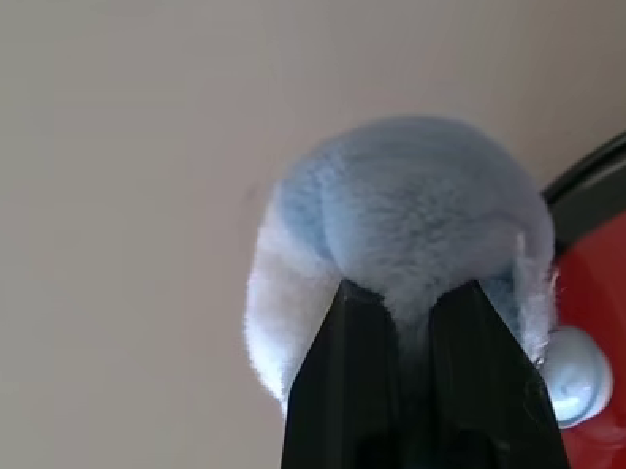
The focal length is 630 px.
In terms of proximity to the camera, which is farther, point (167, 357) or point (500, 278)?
point (167, 357)

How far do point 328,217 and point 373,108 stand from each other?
12.9cm

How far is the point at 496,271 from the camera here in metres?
0.12

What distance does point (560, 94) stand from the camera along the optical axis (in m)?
0.20

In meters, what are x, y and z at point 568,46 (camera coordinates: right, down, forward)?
(0.084, -0.062, 0.203)

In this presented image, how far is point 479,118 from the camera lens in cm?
21.2

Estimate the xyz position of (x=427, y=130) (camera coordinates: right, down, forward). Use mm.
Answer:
(24, -22, 130)

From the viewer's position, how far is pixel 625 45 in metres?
0.19

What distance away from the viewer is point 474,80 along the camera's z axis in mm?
220

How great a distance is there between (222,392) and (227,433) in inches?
0.61

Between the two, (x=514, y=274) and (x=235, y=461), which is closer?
(x=514, y=274)

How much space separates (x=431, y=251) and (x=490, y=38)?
13.9 cm

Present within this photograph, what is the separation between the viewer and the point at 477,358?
9.2 centimetres

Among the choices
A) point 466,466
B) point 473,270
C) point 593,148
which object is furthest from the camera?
point 593,148

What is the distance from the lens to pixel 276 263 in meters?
0.13

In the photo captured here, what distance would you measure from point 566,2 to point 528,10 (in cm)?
1.3

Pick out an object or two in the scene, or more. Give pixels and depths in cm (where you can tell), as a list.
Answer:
- small pale bead (579, 376)
- soft grey-blue pouch (406, 225): 11.7 cm

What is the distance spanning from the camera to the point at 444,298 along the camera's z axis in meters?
0.11
